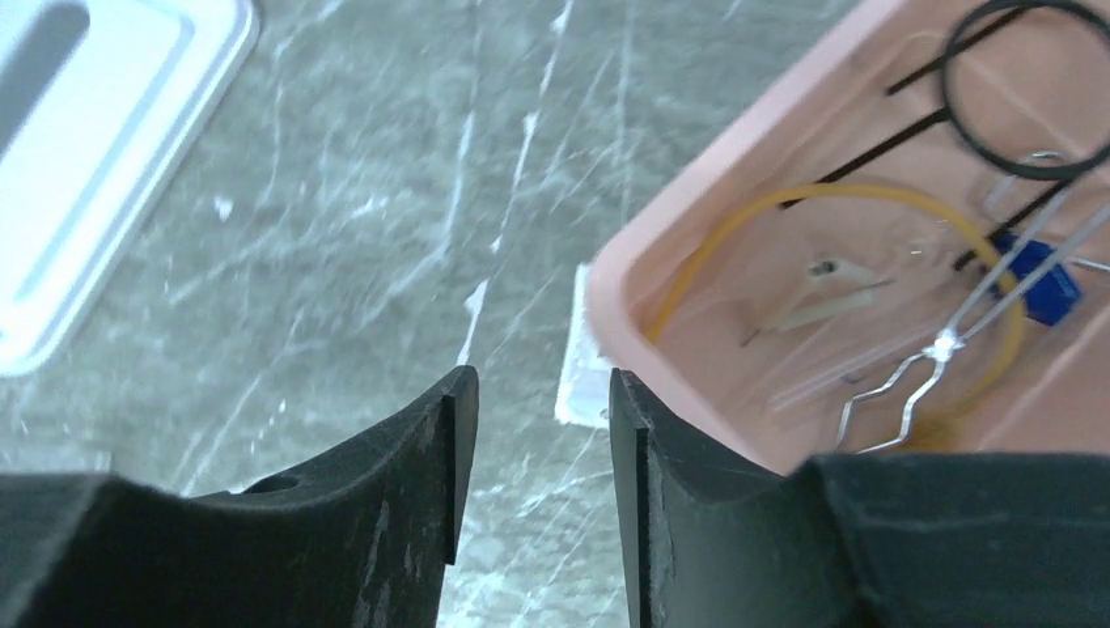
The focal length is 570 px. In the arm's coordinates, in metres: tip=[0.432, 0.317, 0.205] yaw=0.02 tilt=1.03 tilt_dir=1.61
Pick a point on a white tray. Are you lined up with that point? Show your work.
White tray: pixel (117, 66)
Where the gripper would land if it went straight down: (565, 393)
Offset right in the picture ≈ -0.296 m
Offset up in the picture ≈ 0.211 m
Picture right, in the arm's axes = (cos(yaw), sin(yaw)) = (cos(0.02), sin(0.02)) = (1.000, 0.020)
Picture up, in the arm's axes = (-sin(yaw), cos(yaw)) = (-0.020, 1.000)
Move = offset right · picture right + offset up · picture up = -0.296 · (1.000, 0.020) + 0.211 · (-0.020, 1.000) = (-0.300, 0.205) m
Goal = tip + move = (0.432, 0.317) + (-0.300, 0.205) = (0.132, 0.522) m
Distance to move = √((-0.300)² + 0.205²) = 0.363 m
Lined up (within 0.02 m)? 0.363 ≥ 0.02, so no
